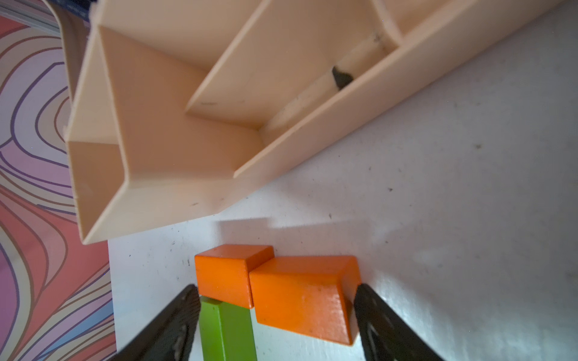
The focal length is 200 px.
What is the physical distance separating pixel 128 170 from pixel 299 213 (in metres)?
0.097

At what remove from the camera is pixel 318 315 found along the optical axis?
0.100 m

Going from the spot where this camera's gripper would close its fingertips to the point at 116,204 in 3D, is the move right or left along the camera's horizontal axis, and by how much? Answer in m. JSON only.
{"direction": "left", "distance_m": 0.064}

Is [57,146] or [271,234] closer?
[271,234]

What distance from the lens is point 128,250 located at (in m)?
0.328

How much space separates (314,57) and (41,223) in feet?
1.770

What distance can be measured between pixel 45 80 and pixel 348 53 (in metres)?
0.572

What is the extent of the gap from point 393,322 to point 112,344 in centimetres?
60.6

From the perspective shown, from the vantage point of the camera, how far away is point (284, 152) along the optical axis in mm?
97

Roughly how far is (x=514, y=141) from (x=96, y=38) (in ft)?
0.555

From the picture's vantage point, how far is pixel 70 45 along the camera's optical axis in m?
0.144

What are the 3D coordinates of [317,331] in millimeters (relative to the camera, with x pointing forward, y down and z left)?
(102, 71, -18)

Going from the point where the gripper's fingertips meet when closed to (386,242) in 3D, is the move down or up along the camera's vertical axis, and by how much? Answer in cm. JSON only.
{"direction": "up", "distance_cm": 2.0}

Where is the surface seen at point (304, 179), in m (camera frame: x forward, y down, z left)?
(0.134, -0.001, -0.016)

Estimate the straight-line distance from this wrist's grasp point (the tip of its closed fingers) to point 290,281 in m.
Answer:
0.015

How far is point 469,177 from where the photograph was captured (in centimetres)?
8.7

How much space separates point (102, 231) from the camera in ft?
0.325

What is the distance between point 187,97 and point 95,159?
0.086 metres

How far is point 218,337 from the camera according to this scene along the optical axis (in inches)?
5.91

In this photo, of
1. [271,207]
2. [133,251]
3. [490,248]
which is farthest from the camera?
[133,251]

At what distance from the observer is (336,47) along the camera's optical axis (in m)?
0.092

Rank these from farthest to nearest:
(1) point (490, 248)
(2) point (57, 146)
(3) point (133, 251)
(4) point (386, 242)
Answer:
(2) point (57, 146)
(3) point (133, 251)
(4) point (386, 242)
(1) point (490, 248)

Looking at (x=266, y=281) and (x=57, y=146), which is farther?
(x=57, y=146)

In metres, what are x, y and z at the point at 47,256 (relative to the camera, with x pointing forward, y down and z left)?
(0.368, 0.130, 0.425)

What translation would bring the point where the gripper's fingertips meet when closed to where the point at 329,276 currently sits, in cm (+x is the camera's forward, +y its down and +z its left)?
(0.5, -0.6, -2.4)

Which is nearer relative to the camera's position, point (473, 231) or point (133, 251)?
point (473, 231)

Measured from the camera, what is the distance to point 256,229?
0.161m
